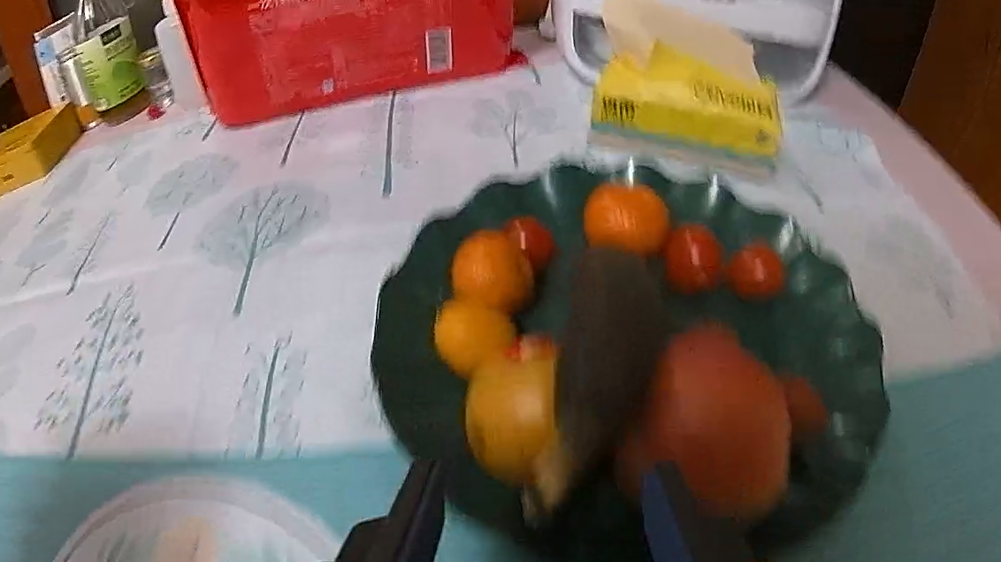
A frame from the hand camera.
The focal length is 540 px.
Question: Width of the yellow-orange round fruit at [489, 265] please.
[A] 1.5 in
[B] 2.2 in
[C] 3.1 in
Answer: A

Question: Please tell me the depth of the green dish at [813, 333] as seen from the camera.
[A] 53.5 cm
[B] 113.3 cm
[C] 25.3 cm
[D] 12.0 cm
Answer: C

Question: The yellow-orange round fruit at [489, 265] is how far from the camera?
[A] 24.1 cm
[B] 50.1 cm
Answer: A

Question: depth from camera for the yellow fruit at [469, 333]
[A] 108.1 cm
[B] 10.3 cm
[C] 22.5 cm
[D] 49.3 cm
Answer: C

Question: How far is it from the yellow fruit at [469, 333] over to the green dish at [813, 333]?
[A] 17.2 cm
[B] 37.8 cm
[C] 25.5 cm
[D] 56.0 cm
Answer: A

